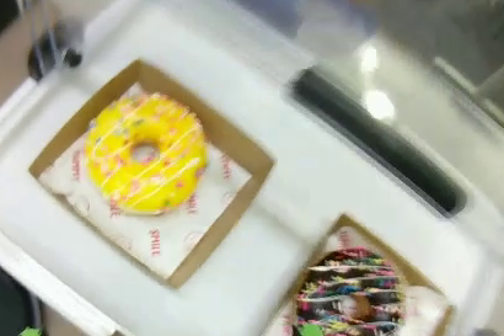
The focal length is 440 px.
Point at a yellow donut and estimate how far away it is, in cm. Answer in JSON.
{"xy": [154, 186], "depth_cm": 31.9}
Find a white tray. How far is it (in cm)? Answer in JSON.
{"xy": [200, 328], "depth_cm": 33.2}
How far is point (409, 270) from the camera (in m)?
0.341
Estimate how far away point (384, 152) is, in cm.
17.2
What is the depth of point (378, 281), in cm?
32.2
